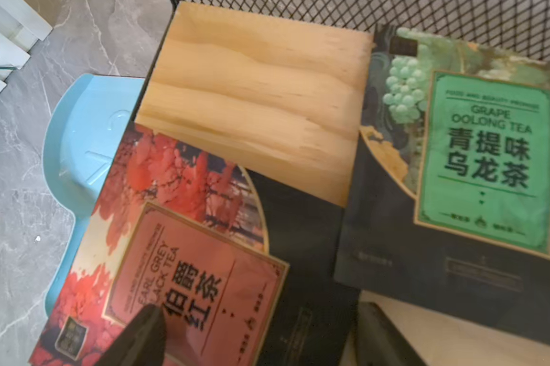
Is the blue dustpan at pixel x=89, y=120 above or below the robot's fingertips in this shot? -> The blue dustpan at pixel x=89, y=120 appears above the robot's fingertips in the shot.
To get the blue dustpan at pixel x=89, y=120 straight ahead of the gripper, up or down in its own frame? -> It's down.
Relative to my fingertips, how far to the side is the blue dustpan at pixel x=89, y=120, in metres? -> Something like 0.157 metres to the left.
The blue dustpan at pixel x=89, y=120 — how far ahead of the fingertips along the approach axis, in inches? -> 8.4 inches in the pointing direction.
